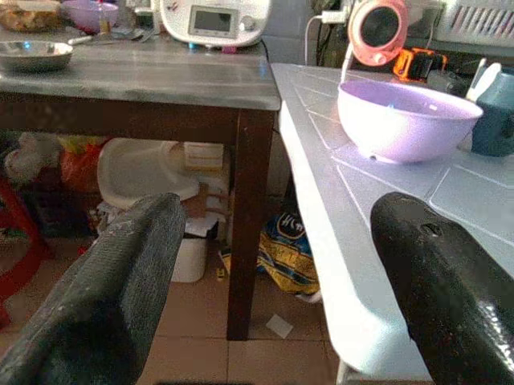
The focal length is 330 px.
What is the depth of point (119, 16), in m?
0.935
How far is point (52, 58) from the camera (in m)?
0.523
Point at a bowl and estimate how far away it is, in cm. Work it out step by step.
Position in the image: (398, 123)
Edge pixels: (340, 115), (468, 132)
Size in pixels = √((468 - 340)² + (132 - 115)²) = 129 px
Real size ≈ 11.9 cm
Distance = focal length · real size / size in pixels = 330 · 11.9 / 129 = 30.4 cm
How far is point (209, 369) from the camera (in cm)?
85.2
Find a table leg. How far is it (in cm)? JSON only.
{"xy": [254, 123], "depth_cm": 55.4}
